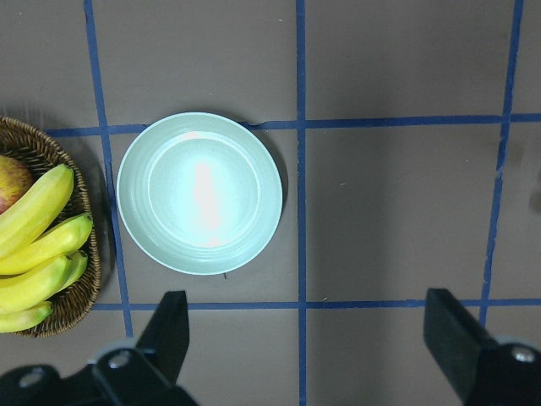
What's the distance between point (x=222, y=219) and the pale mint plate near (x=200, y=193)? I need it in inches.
1.7 inches.
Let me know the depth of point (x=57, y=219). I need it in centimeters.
48.4 centimeters.
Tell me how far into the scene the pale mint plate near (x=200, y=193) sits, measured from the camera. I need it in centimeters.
48.4 centimeters.
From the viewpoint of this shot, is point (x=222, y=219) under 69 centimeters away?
Yes.
